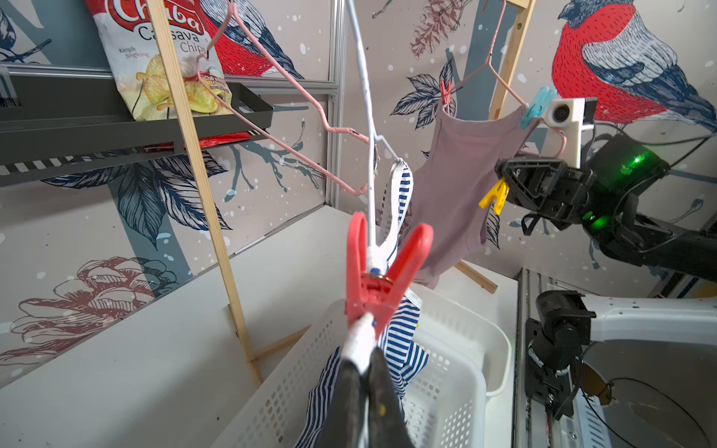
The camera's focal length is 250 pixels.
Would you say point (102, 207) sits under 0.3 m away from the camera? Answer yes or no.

No

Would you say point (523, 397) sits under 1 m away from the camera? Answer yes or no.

Yes

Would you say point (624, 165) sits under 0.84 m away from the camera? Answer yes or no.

Yes

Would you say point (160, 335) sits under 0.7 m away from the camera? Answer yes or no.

Yes

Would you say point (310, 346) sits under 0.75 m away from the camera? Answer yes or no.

Yes

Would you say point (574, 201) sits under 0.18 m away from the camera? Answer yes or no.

No

